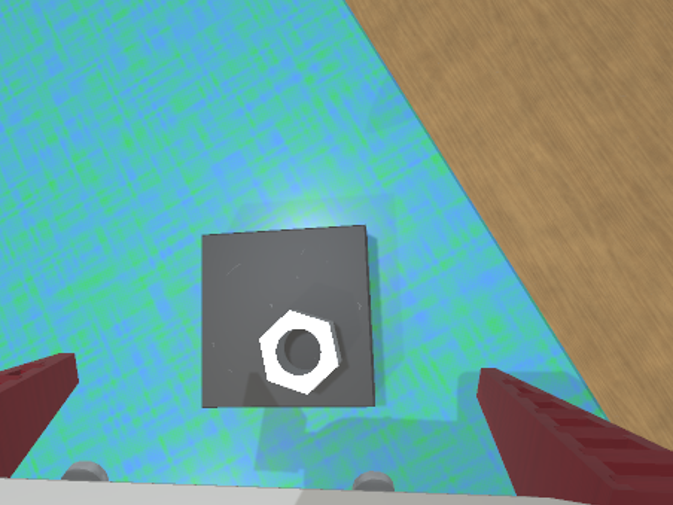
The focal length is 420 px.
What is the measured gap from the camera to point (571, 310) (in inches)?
39.77

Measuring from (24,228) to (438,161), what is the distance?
25.4 centimetres

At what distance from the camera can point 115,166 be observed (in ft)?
0.82

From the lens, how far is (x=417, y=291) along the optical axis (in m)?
0.22

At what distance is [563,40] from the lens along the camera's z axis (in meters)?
1.09

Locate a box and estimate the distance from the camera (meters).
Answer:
[264, 292], 0.204 meters

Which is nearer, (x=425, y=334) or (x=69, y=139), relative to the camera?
(x=425, y=334)

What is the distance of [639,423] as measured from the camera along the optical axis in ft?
3.17

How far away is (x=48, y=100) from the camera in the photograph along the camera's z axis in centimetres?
26.2

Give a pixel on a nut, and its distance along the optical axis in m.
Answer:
[285, 367], 0.186 m

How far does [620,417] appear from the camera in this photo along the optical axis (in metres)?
0.97

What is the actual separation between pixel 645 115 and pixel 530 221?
380mm

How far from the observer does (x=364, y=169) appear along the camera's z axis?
23.5 centimetres

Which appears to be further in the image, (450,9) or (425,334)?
(450,9)

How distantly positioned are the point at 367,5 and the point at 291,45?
108.0cm

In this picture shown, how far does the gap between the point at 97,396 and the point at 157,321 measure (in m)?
0.06

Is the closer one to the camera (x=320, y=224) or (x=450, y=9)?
(x=320, y=224)

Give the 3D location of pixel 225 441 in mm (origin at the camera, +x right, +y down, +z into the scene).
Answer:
(-61, 103, 223)

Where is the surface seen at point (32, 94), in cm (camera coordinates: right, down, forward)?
(-19.8, -10.2, 26.3)
